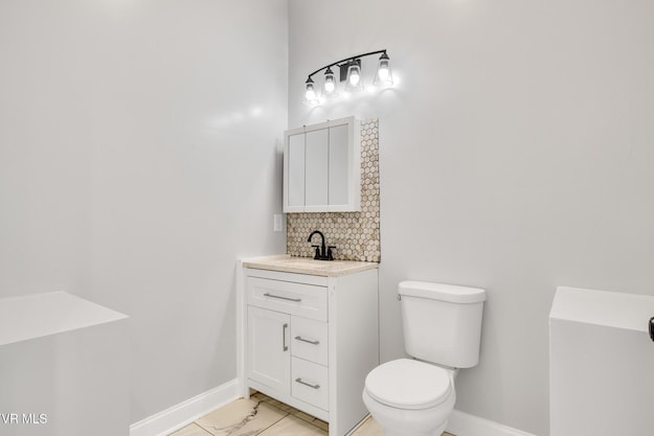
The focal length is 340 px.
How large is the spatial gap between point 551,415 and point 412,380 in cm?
52

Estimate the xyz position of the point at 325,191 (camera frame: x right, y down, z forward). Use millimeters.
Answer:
(-7, -177, 2274)

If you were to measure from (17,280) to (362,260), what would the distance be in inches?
66.4

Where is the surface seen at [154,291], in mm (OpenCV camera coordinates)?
(-911, 386, 1781)

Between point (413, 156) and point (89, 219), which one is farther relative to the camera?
point (413, 156)

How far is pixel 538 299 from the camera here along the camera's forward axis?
5.22ft

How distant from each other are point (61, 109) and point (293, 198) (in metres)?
1.37

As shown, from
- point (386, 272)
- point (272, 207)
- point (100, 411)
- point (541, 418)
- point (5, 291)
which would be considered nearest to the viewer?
point (100, 411)

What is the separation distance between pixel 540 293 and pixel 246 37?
234 cm

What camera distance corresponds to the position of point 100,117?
1.59 m

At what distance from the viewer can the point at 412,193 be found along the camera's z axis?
1981 millimetres

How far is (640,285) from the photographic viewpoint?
4.53ft

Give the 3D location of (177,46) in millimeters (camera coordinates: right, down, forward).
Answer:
(-846, -971, 1902)

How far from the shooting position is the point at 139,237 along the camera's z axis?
5.67 feet

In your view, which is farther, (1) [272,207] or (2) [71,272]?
(1) [272,207]

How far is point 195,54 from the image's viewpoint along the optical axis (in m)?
1.99

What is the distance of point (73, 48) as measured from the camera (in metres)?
1.50

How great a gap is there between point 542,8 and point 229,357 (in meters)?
2.55

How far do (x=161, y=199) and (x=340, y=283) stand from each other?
1.06 m

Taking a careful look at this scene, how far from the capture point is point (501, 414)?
1686mm

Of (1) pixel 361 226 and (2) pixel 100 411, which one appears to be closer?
(2) pixel 100 411

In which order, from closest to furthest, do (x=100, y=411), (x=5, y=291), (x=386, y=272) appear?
(x=100, y=411)
(x=5, y=291)
(x=386, y=272)

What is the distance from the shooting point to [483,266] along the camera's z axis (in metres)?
1.74
